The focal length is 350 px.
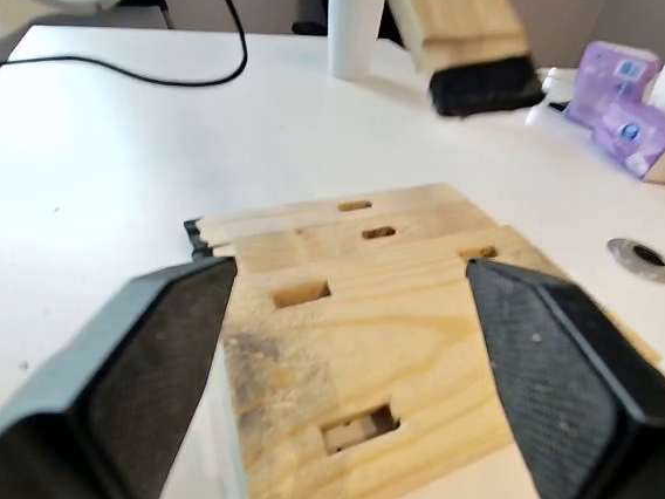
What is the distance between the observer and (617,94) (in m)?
0.519

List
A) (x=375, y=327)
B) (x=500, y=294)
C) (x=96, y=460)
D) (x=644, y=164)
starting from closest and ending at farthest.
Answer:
(x=96, y=460) < (x=500, y=294) < (x=375, y=327) < (x=644, y=164)

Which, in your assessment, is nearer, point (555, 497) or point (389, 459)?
point (555, 497)

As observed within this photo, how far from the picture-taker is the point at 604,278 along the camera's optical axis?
0.293 metres

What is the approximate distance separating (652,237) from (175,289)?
0.453 m

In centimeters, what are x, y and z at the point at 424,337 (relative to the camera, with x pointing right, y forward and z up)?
(5.2, 19.9, -5.0)

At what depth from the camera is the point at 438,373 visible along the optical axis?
0.183 meters

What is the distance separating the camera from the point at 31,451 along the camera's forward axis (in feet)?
0.153

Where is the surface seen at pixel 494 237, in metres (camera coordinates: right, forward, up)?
(0.130, 0.281, 0.010)

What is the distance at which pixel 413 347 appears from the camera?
0.637ft

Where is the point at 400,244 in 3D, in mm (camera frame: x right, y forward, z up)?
(52, 268, 4)

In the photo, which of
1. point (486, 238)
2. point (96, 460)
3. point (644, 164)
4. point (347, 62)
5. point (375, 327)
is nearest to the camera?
point (96, 460)

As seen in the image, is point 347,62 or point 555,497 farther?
point 347,62

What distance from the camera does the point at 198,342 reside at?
3.12 inches

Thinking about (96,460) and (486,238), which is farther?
(486,238)

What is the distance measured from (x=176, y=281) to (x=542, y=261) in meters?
0.267

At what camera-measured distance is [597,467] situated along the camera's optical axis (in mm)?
51

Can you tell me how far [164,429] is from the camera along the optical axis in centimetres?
6.7

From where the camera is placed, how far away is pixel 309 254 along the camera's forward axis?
24.8 centimetres

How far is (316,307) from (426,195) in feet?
0.568

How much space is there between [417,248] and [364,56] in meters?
0.421

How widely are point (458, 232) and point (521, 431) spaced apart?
0.230m

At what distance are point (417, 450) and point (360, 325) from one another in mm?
69
